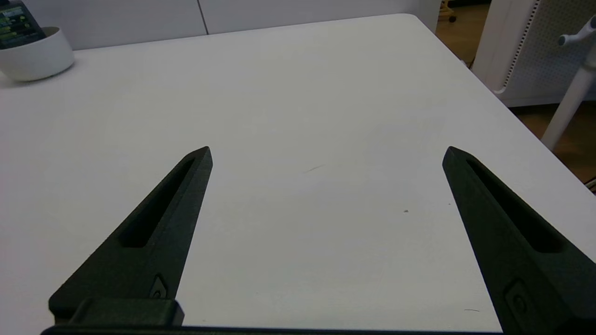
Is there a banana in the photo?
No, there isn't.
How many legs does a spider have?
Eight legs.
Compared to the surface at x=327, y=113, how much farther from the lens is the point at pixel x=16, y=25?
Estimated 5.4 inches.
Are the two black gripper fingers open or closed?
They are open.
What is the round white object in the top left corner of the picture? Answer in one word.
Bowl
